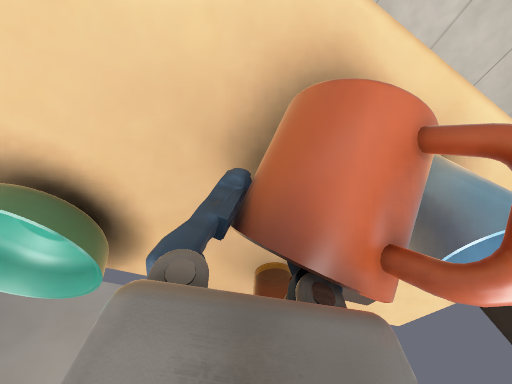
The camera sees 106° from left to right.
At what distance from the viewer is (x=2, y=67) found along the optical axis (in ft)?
0.40

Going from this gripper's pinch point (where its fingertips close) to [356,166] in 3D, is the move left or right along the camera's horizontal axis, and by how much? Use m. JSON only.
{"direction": "right", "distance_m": 0.041}

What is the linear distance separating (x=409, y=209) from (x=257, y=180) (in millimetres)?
66

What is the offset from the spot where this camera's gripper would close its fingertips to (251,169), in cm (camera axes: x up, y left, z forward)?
(1.6, 0.2, 4.8)

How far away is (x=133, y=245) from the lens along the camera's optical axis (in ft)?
0.77

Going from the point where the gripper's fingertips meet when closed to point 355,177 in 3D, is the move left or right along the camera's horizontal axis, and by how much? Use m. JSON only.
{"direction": "right", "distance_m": 0.040}

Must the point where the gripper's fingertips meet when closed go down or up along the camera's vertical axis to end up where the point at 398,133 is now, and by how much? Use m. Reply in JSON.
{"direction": "up", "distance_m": 0.020}

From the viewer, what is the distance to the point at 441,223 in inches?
4.67

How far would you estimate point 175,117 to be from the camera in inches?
5.62

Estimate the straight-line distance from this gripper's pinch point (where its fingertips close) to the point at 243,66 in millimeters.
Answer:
77

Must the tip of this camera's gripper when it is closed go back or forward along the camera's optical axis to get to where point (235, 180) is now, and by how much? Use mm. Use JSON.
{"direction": "back", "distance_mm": 19}

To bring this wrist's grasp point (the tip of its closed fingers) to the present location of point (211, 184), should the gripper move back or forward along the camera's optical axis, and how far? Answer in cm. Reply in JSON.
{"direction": "forward", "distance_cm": 5.7}

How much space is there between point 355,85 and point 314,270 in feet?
0.26

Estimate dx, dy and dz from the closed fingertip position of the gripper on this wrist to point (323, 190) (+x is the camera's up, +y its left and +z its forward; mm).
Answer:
(-3, -28, -49)

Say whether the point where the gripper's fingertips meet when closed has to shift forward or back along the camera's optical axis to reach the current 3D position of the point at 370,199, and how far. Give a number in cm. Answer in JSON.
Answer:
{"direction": "back", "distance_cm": 5.1}

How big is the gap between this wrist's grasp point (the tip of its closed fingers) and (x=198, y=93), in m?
0.07

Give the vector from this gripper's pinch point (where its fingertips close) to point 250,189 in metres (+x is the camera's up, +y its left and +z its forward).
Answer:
(-0.002, 0.001, -0.022)

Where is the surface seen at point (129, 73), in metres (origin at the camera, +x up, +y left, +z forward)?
(0.077, 0.082, 0.125)

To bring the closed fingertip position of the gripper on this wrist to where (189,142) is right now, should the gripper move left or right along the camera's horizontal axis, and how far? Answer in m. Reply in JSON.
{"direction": "left", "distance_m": 0.051}
